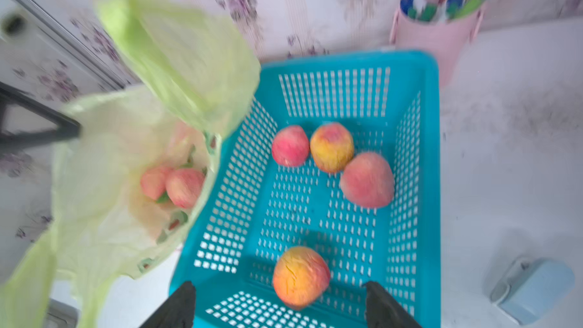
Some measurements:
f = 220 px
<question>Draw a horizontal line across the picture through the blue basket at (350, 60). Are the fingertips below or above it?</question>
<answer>below</answer>
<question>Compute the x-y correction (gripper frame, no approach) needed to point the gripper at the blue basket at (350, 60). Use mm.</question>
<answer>right by 101 mm and up by 80 mm</answer>
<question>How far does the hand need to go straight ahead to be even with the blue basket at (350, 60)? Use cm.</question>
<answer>28 cm</answer>
